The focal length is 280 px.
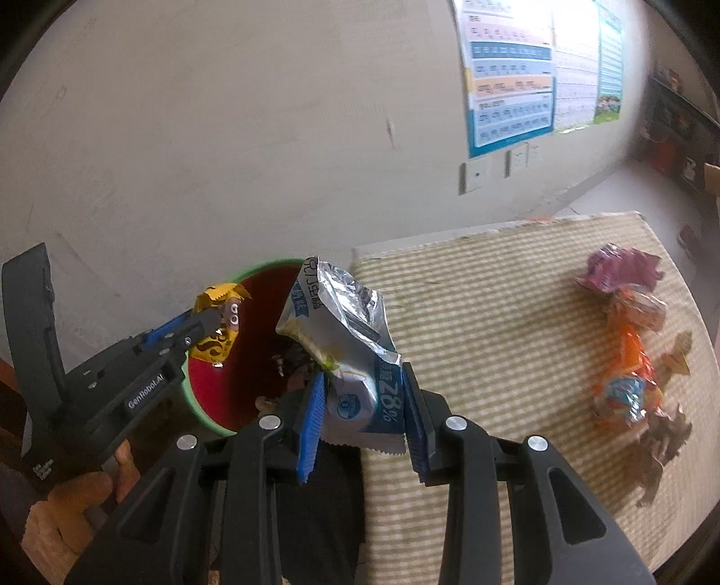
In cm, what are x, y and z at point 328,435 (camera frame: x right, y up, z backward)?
(-1.4, -5.7, -11.0)

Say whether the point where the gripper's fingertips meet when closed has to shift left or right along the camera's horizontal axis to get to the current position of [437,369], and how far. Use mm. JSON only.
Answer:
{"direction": "right", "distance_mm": 73}

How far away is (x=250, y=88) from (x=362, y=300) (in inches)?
14.43

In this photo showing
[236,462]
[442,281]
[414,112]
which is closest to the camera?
[236,462]

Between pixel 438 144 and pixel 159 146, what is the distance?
50.4 centimetres

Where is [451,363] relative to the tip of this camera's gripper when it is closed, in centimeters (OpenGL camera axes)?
(8.7, -2.2, -12.6)

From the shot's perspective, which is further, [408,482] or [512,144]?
[512,144]

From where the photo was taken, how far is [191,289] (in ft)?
1.522

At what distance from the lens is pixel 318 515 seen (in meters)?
0.195

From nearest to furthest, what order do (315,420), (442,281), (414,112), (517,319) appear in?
1. (315,420)
2. (517,319)
3. (442,281)
4. (414,112)

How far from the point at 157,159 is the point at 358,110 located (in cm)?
32.2

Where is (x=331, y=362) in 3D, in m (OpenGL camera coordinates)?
(-0.011, -0.024, -0.108)

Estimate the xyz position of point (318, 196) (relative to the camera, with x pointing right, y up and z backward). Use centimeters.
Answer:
(-7.5, 18.8, -46.3)

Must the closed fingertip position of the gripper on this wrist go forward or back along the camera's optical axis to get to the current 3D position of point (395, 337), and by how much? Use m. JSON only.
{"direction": "forward", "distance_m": 0.155}

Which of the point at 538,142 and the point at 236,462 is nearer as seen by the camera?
the point at 236,462

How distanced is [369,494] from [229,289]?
208mm

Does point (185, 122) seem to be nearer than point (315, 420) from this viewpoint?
No

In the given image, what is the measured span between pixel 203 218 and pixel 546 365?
51.1cm

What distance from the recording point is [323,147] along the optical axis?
399mm

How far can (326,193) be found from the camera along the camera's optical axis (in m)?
0.465

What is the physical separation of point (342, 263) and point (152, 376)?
52.4 centimetres

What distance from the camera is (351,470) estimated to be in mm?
228

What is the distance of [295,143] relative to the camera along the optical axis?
0.373 m

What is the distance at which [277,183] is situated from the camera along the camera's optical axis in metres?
0.410

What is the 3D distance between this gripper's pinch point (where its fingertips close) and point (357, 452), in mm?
155

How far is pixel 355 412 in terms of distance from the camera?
102mm

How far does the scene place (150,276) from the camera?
397 millimetres
